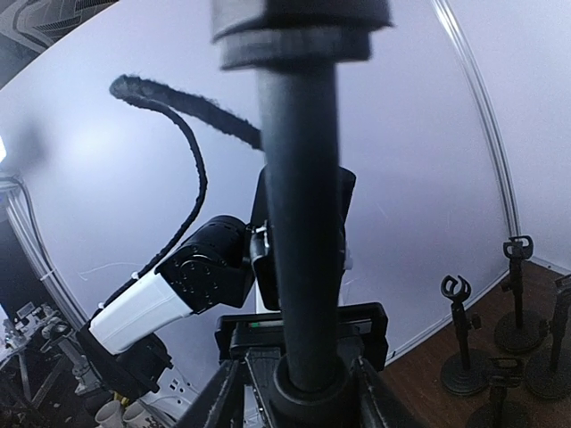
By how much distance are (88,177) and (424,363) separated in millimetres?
768

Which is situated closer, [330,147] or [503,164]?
[330,147]

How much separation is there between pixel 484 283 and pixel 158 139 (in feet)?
2.68

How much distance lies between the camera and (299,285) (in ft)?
0.16

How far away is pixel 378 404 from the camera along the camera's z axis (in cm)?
6.3

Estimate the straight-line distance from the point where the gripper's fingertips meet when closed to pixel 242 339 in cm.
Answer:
6.7

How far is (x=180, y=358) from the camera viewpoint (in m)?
0.56

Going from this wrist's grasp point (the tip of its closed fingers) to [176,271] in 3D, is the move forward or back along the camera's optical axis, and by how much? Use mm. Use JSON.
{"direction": "forward", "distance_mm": 140}

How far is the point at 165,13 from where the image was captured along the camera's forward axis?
17.32 inches

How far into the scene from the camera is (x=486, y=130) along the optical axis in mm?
603

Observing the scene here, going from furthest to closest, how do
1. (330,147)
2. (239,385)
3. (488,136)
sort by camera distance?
1. (488,136)
2. (239,385)
3. (330,147)

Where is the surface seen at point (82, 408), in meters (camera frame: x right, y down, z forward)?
(-1.973, 1.873, 1.980)

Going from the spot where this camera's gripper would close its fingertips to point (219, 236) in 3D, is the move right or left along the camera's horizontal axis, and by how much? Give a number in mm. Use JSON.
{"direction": "left", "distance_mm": 58}

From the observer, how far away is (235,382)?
80 mm

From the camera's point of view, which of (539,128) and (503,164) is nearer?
(539,128)

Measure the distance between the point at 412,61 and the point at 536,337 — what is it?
2.029ft

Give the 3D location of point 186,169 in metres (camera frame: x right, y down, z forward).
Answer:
(-0.182, -0.074, 0.506)

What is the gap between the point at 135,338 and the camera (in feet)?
0.96

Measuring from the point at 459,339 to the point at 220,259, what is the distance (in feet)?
1.45

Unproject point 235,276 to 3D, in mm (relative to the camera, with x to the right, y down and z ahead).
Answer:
(-41, 49, 222)

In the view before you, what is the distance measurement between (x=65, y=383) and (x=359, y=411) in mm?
3861

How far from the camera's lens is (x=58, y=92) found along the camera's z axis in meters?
0.43

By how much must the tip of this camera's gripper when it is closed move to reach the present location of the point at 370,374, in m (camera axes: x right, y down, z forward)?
(0.022, -0.007, -0.015)

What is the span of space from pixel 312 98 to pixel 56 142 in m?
0.62

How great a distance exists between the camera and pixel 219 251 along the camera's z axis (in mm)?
227

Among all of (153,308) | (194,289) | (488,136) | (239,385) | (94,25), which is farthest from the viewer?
(488,136)
